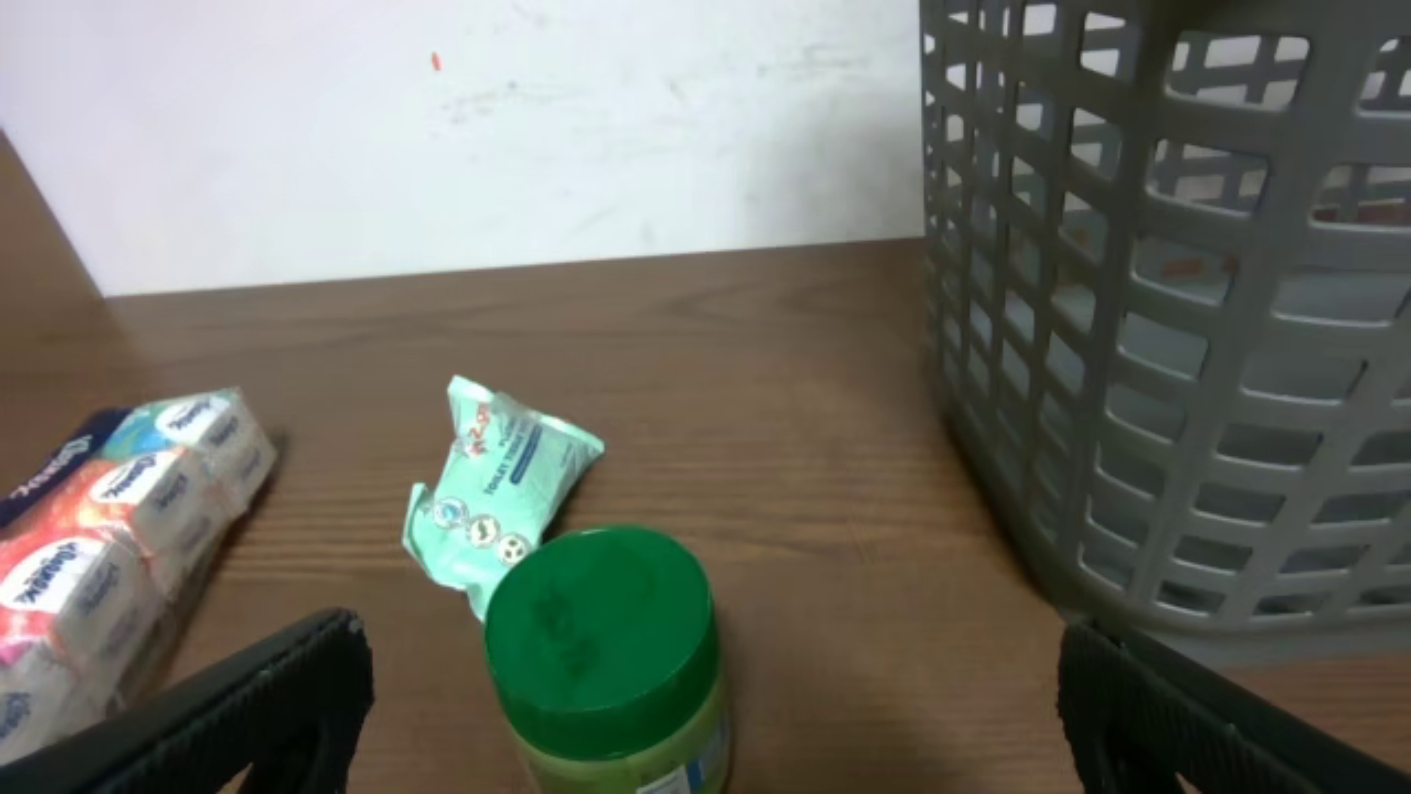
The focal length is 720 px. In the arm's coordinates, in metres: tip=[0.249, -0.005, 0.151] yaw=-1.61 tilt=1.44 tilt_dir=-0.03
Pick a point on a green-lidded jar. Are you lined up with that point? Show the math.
Green-lidded jar: at (600, 620)
Where the gripper would land if lowered vertically: below the picture
Offset right in the picture ~ -0.037 m
Offset up in the picture ~ 0.073 m
Picture right, in the arm's axes = (cos(yaw), sin(yaw)) = (cos(-1.61), sin(-1.61)) = (-0.039, -0.999)
Picture up, in the arm's axes = (-sin(yaw), cos(yaw)) = (0.999, -0.039)
Move = offset right * picture right + offset up * picture up = -0.037 * (-0.039, -0.999) + 0.073 * (0.999, -0.039) = (0.074, 0.034) m
Goal = tip + move = (0.249, -0.005) + (0.074, 0.034) = (0.323, 0.029) m
Length of the move = sqrt(0.074**2 + 0.034**2) = 0.081 m
Lined up (within 0.02 m)? 0.081 >= 0.02, so no
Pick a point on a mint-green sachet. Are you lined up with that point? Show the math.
Mint-green sachet: at (521, 455)
Where the gripper would land if lowered vertically: below the picture
Offset right in the picture ~ -0.099 m
Offset up in the picture ~ 0.205 m
Picture right, in the arm's axes = (cos(yaw), sin(yaw)) = (cos(-1.61), sin(-1.61)) = (-0.039, -0.999)
Picture up, in the arm's axes = (-sin(yaw), cos(yaw)) = (0.999, -0.039)
Move = offset right * picture right + offset up * picture up = -0.099 * (-0.039, -0.999) + 0.205 * (0.999, -0.039) = (0.209, 0.091) m
Goal = tip + move = (0.249, -0.005) + (0.209, 0.091) = (0.458, 0.086) m
Length of the move = sqrt(0.209**2 + 0.091**2) = 0.228 m
Lined up (within 0.02 m)? 0.228 >= 0.02, so no
